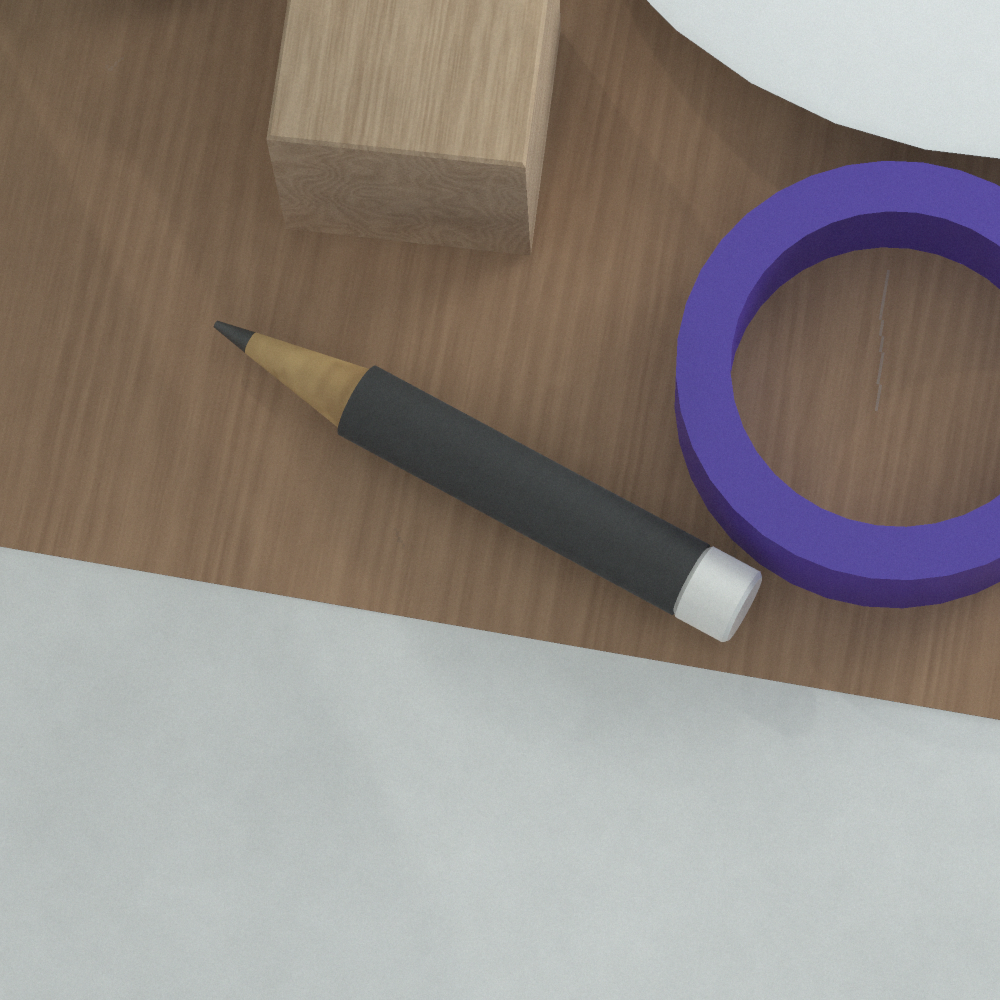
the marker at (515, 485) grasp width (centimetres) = 1.8
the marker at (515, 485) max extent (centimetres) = 14.2
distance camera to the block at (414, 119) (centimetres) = 93.1
